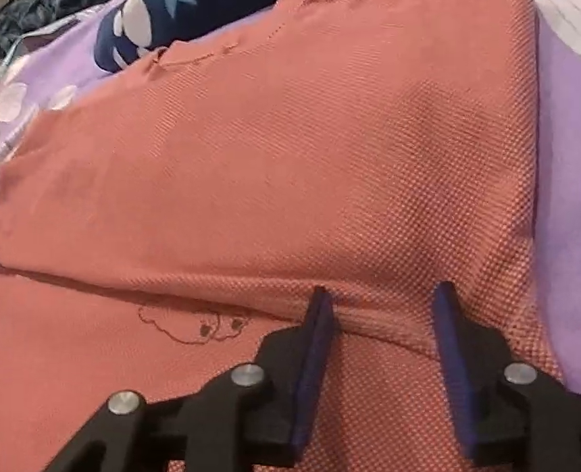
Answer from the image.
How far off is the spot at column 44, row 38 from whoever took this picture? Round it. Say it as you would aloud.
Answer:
Sixty-two centimetres
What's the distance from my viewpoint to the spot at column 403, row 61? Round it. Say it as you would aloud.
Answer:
Fourteen centimetres
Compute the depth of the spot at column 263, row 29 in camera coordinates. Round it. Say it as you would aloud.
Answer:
Twenty-two centimetres
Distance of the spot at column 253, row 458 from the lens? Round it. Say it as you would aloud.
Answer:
Seven centimetres
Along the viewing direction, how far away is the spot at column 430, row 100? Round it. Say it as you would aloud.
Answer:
Thirteen centimetres
